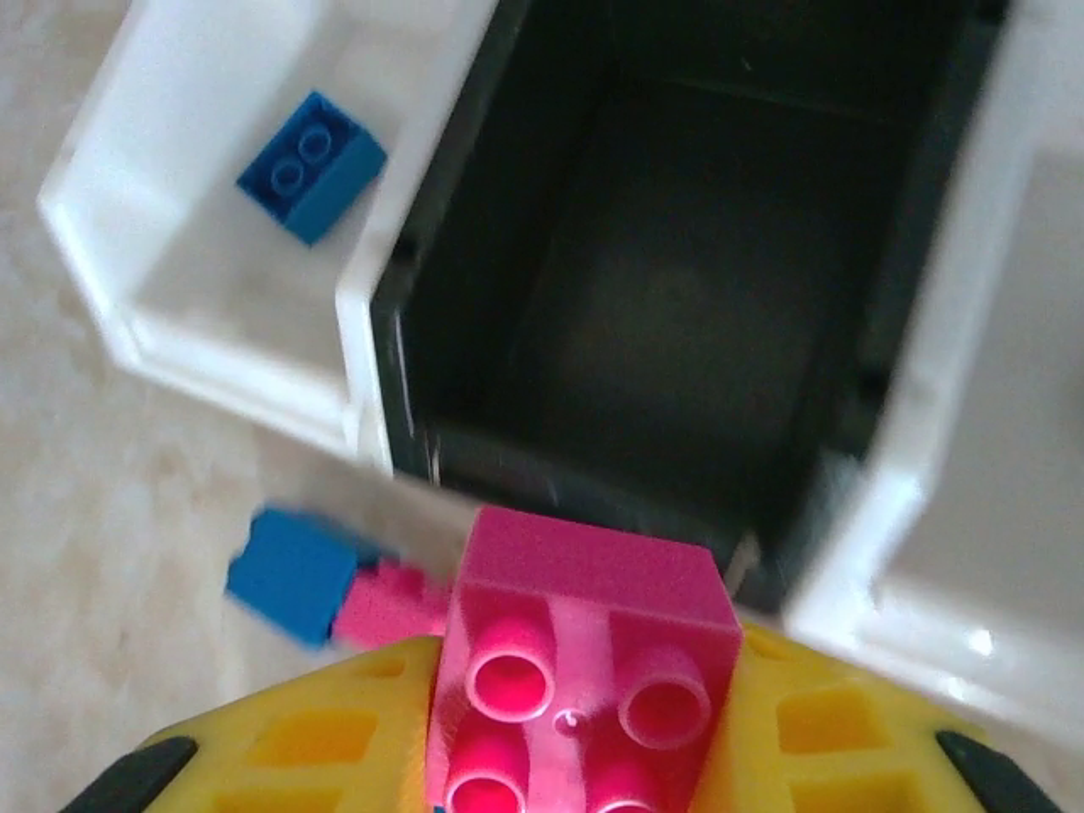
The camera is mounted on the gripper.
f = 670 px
Numbering them 1 and 2 from the left in this photo, which gets number 1, the pink brick near [593, 639] or the blue brick near [322, 160]?
Answer: the blue brick
Of the pink brick near [593, 639] and the blue brick near [322, 160], is the pink brick near [593, 639] the one that isn't nearer the camera?
Answer: no
If a radar at the camera scanned the scene, which of the pink brick near [593, 639] or the blue brick near [322, 160] would give the longer echo delay?
Answer: the blue brick
If the blue brick near [322, 160] is tapped gently on its left side as the camera sees it, so it shifts a bit, are the pink brick near [593, 639] and the blue brick near [322, 160] further apart or closer together afterwards?
Answer: closer together
